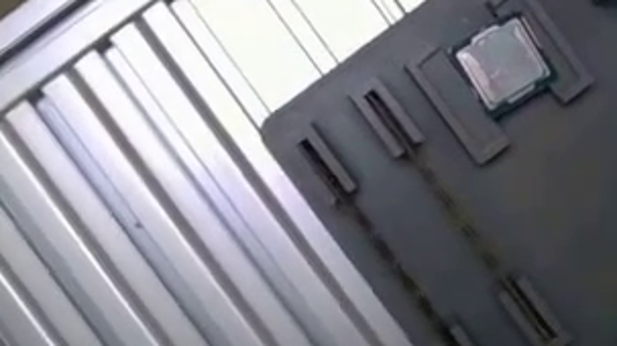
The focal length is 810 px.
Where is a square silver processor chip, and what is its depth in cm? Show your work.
Pixel: (506, 66)
Edge pixels: (470, 84), (536, 44)
Span in the image = sqrt((536 - 470)**2 + (84 - 44)**2) = 77 px
Real span ~ 3.4 cm
Distance from the camera = focal length * real span / span in the image = 810 * 3.4 / 77 = 35.8 cm
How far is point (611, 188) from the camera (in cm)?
37.0
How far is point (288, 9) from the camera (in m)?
0.38
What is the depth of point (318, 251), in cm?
37.5
